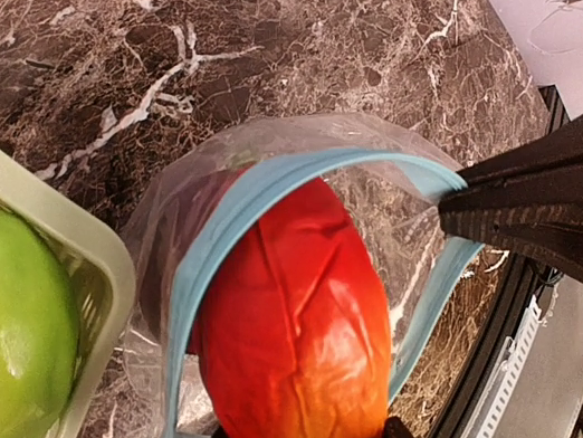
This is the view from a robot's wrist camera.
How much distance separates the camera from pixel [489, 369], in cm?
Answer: That's 33.8 centimeters.
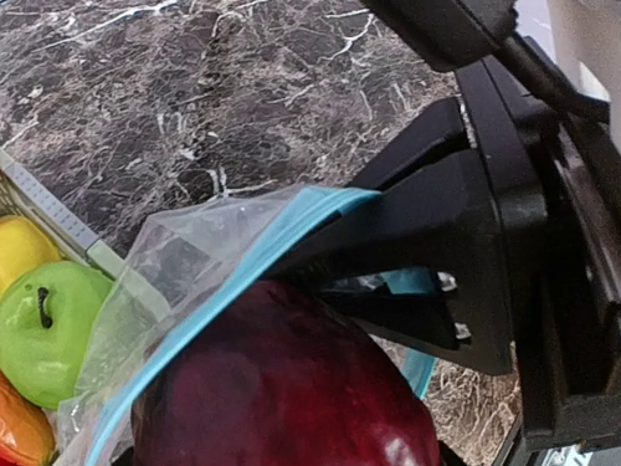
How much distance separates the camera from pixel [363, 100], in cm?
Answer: That's 44.0 centimeters.
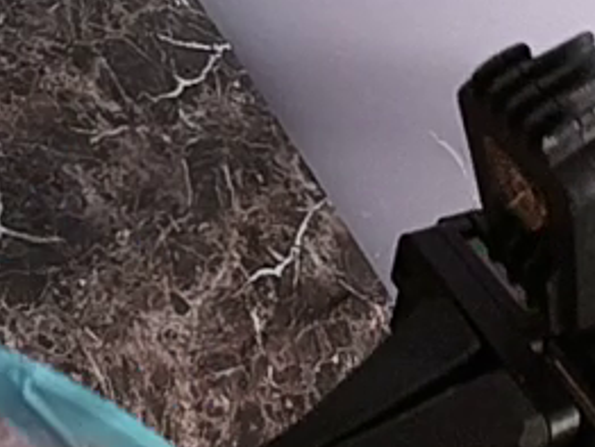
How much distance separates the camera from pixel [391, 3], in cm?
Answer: That's 74.6 centimeters.
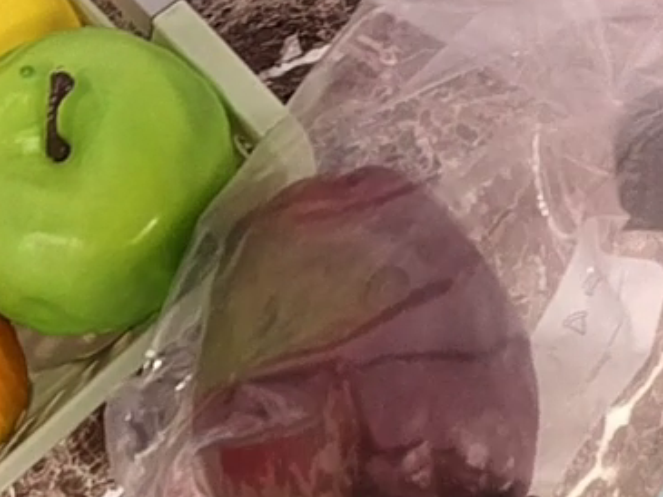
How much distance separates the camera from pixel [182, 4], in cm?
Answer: That's 15.4 centimeters.
